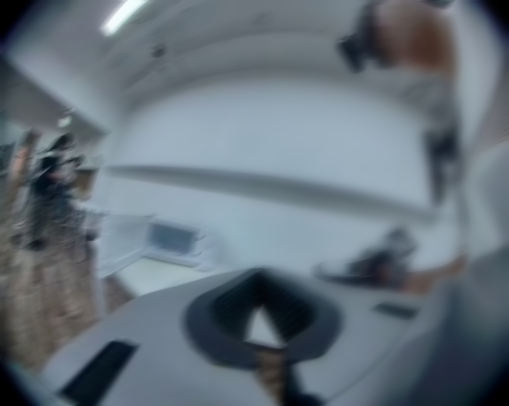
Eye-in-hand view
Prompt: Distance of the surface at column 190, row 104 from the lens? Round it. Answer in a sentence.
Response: The camera is 1.35 m from the surface at column 190, row 104.

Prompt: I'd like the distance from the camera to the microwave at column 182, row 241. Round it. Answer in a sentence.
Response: The microwave at column 182, row 241 sits about 0.93 m away.

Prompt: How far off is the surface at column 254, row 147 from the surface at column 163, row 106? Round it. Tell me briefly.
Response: roughly 1.83 m

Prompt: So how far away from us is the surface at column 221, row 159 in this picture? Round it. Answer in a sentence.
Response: It's 1.04 m away.

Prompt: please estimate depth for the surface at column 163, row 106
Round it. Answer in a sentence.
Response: The camera is 1.51 m from the surface at column 163, row 106.

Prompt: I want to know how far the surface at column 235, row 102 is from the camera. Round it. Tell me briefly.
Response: Maybe 1.18 m.

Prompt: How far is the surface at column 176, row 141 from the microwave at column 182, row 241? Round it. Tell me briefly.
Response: ~1.05 m

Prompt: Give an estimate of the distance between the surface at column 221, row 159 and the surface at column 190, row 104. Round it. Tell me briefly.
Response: Just about 1.11 m.

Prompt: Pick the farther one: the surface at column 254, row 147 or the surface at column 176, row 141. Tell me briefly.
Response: The surface at column 176, row 141, I'd say.

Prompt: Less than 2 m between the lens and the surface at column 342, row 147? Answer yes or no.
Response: Yes

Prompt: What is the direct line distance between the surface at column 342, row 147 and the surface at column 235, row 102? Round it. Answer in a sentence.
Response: I'd say 1.13 m.

